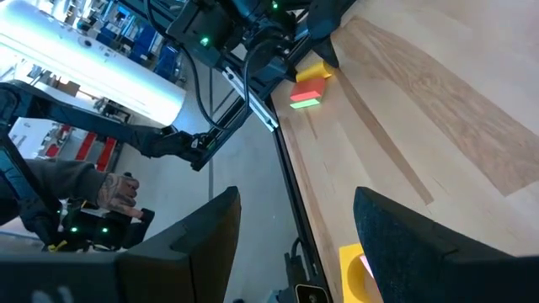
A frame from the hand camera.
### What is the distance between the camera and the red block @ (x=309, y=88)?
Its depth is about 435 mm.

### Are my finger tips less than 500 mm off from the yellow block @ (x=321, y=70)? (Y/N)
Y

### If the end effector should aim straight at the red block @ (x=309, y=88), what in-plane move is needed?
Shift it 47 mm right and 0 mm up.

